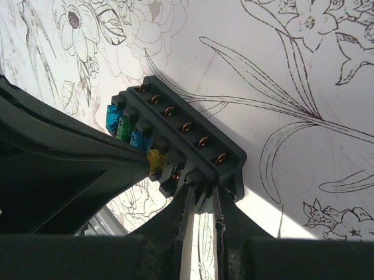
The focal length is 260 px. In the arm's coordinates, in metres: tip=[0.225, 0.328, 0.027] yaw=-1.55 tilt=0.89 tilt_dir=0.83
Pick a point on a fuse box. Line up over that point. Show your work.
Fuse box: at (184, 128)
Spot straight below the gripper: (224, 178)
Error right in the picture ≈ -0.018 m
Error up in the picture ≈ 0.031 m
Picture right, in the arm's axes = (cos(yaw), sin(yaw)) = (cos(-1.55), sin(-1.55)) = (0.021, -1.000)
Picture up, in the arm's axes = (-sin(yaw), cos(yaw)) = (1.000, 0.021)
Move = error right × picture right + error up × picture up = -0.018 × (0.021, -1.000) + 0.031 × (1.000, 0.021) = (0.031, 0.019) m
Target = tip + move = (0.225, 0.328) + (0.031, 0.019) = (0.256, 0.347) m
Length of the move = √(0.031² + 0.019²) = 0.036 m
Lined up already (within 0.02 m)? 0.036 ≥ 0.02, so no
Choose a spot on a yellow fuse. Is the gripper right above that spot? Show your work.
Yellow fuse: at (155, 159)
Spot straight below the gripper: (224, 178)
Error right in the picture ≈ -0.025 m
Error up in the picture ≈ 0.016 m
Picture right, in the arm's axes = (cos(yaw), sin(yaw)) = (cos(-1.55), sin(-1.55)) = (0.021, -1.000)
Picture up, in the arm's axes = (-sin(yaw), cos(yaw)) = (1.000, 0.021)
Move = error right × picture right + error up × picture up = -0.025 × (0.021, -1.000) + 0.016 × (1.000, 0.021) = (0.015, 0.025) m
Target = tip + move = (0.225, 0.328) + (0.015, 0.025) = (0.240, 0.353) m
Length of the move = √(0.015² + 0.025²) = 0.029 m
Lined up (within 0.02 m)? 0.029 ≥ 0.02, so no
